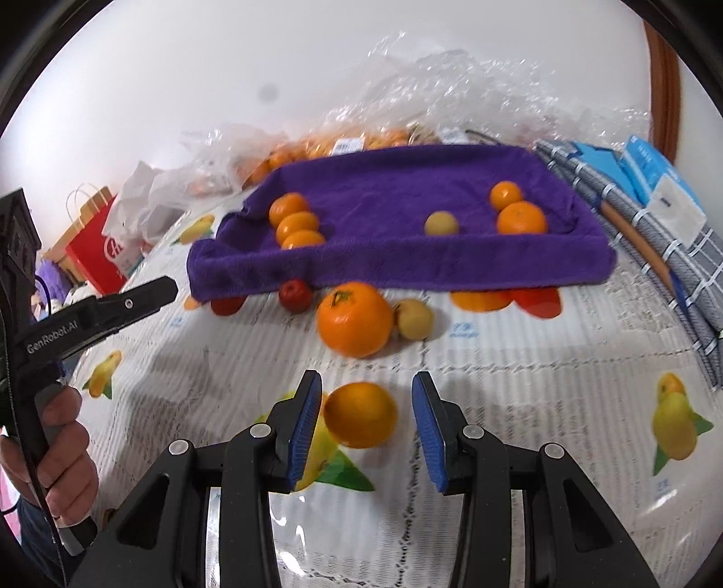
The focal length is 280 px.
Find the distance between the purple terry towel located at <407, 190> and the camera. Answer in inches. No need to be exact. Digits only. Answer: 11
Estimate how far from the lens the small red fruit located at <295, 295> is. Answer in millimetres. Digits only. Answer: 187
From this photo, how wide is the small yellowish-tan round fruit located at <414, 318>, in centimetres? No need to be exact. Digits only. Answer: 2
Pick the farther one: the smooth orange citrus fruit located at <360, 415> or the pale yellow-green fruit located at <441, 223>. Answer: pale yellow-green fruit
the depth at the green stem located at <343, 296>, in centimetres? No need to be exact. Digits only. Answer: 15
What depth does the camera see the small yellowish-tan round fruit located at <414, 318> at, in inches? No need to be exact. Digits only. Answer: 6
